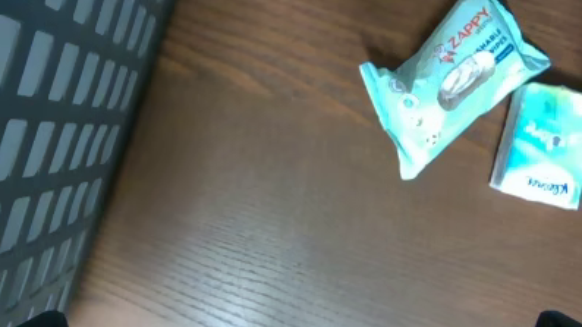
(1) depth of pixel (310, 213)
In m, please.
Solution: Looks like 0.345 m.
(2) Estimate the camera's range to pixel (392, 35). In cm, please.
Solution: Roughly 33.7 cm from the viewpoint.
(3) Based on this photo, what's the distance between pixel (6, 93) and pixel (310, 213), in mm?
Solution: It's about 215 mm.
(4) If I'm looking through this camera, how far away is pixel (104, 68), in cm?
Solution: It's about 25.3 cm away.
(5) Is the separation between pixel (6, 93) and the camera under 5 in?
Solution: no
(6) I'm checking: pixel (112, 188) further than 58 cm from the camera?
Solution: no
